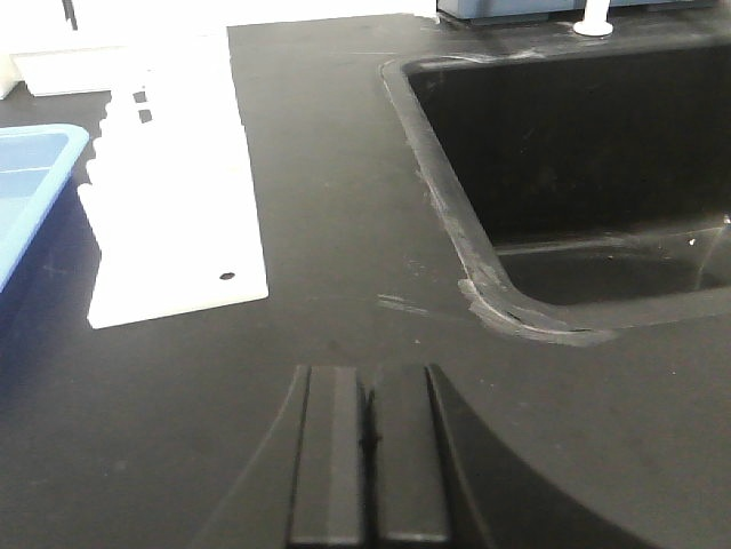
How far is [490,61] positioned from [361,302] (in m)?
0.411

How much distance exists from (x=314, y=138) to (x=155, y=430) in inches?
11.94

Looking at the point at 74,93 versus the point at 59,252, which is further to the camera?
the point at 74,93

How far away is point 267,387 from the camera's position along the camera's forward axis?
281 mm

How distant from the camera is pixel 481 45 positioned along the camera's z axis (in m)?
0.665

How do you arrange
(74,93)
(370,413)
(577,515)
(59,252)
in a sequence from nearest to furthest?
(577,515), (370,413), (59,252), (74,93)

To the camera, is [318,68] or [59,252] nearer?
[59,252]

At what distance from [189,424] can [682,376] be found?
234 mm

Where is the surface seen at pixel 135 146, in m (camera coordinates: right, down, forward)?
(-0.121, -0.059, 0.300)

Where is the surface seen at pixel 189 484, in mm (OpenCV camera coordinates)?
(-75, 95, 242)

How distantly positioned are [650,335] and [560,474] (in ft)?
0.331

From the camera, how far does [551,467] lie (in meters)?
0.241

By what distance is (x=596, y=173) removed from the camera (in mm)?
724

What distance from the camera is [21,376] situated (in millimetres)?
292

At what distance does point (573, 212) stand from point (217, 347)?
1.918 ft

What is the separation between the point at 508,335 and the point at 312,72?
43.0 centimetres

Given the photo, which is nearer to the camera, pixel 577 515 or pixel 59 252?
pixel 577 515

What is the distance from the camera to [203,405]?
0.274 meters

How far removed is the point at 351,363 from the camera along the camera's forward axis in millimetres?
292

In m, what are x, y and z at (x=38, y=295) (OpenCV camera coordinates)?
(-0.196, 0.021, 0.342)

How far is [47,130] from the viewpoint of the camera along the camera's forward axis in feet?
1.486

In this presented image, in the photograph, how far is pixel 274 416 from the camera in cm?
26.7

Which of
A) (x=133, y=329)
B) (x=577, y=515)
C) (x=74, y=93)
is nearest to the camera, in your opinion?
(x=577, y=515)
